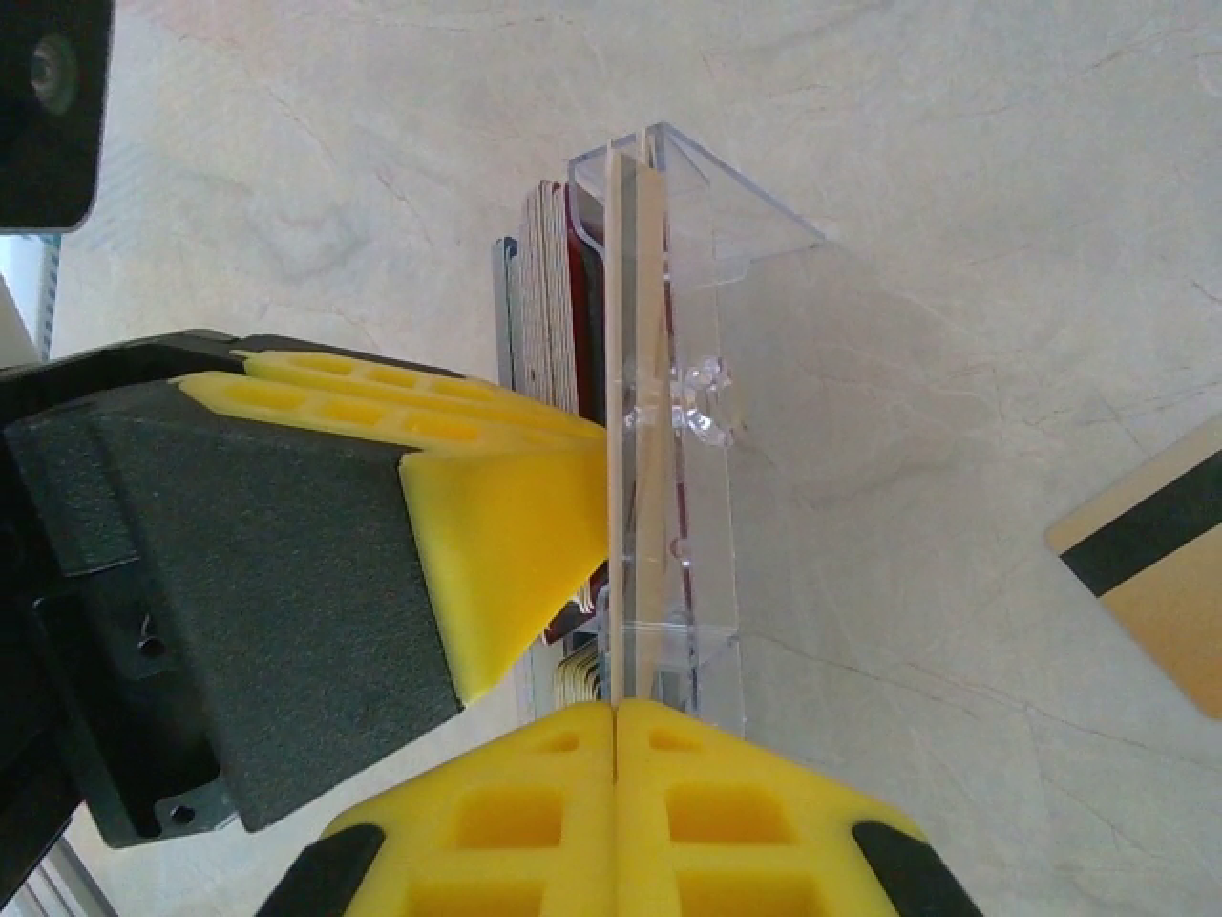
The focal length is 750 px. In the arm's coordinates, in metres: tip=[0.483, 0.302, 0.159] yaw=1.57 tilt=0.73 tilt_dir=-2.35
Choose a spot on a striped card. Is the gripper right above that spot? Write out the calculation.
Striped card: pixel (1156, 574)
Spot straight below the gripper: (880, 593)
Error right in the picture ≈ 0.064 m
Error up in the picture ≈ 0.009 m
Picture right, in the arm's axes = (cos(yaw), sin(yaw)) = (cos(1.57), sin(1.57)) = (0.001, 1.000)
Picture up, in the arm's axes = (-sin(yaw), cos(yaw)) = (-1.000, 0.001)
Move = error right × picture right + error up × picture up = 0.064 × (0.001, 1.000) + 0.009 × (-1.000, 0.001) = (-0.009, 0.064) m
New position = tip + move = (0.483, 0.302) + (-0.009, 0.064) = (0.474, 0.366) m
Length of the move = √((-0.009)² + 0.064²) = 0.065 m
Lined up (within 0.02 m)? 0.065 ≥ 0.02, so no
